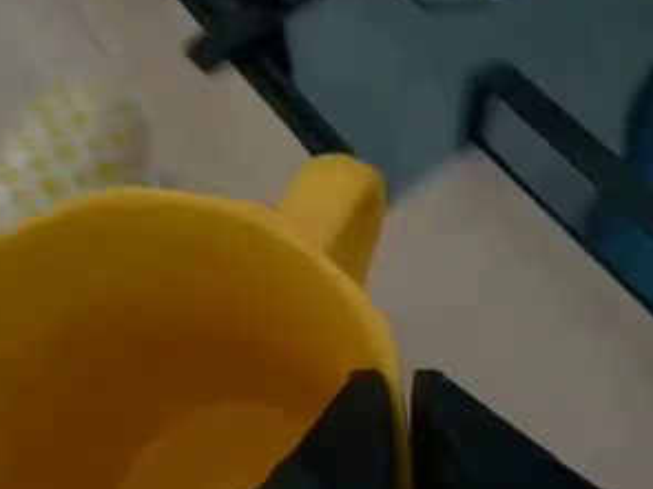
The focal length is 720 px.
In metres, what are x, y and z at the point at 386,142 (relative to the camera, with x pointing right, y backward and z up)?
(0.113, -1.360, 0.189)

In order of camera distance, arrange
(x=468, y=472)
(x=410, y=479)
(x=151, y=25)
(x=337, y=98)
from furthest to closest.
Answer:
(x=337, y=98), (x=151, y=25), (x=410, y=479), (x=468, y=472)

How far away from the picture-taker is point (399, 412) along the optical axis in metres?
0.095

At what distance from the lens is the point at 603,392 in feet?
0.644

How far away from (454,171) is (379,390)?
15.0 centimetres

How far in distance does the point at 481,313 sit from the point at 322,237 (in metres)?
0.094

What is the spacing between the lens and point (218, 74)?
445 millimetres

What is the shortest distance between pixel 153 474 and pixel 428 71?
53.17 inches

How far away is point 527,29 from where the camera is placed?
4.761 ft

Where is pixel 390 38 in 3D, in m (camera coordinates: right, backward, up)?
(0.131, -1.475, 0.415)

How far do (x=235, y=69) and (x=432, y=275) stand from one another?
26.9 cm

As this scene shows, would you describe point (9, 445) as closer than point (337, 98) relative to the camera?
Yes

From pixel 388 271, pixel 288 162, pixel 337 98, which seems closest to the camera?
pixel 388 271

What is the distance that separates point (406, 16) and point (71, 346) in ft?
4.773

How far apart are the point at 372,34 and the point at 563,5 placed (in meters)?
0.392

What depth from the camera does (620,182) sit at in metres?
0.186

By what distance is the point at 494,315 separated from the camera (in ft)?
0.692

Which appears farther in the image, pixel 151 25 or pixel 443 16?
pixel 443 16

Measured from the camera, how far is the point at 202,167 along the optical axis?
413 mm

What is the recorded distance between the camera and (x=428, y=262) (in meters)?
0.222

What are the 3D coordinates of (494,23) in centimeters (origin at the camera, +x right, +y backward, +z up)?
(34.2, -147.0, 44.6)

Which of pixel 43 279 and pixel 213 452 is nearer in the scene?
pixel 43 279

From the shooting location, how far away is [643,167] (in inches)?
22.25
